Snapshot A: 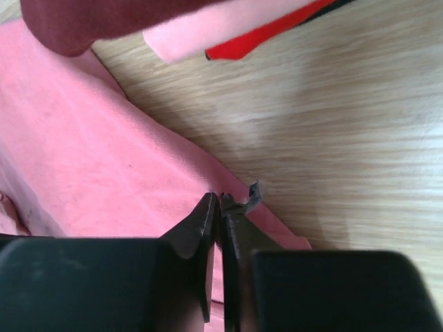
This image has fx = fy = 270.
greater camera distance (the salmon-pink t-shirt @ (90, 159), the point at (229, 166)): The salmon-pink t-shirt @ (90, 159).
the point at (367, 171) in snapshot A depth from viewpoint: 0.126 m.
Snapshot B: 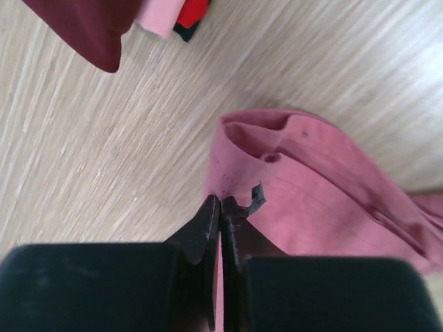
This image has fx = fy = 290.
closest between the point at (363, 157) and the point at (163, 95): The point at (363, 157).
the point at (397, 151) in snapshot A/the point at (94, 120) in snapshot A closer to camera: The point at (397, 151) in snapshot A.
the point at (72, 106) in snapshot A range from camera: 0.193 m.
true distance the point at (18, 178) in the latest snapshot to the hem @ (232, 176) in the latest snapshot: 0.257 m.
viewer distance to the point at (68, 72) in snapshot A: 0.173 m.
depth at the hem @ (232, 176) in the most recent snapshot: 0.169 m.
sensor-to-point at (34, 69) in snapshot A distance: 0.196 m.
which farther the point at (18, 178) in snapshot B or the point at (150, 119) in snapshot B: The point at (18, 178) in snapshot B.
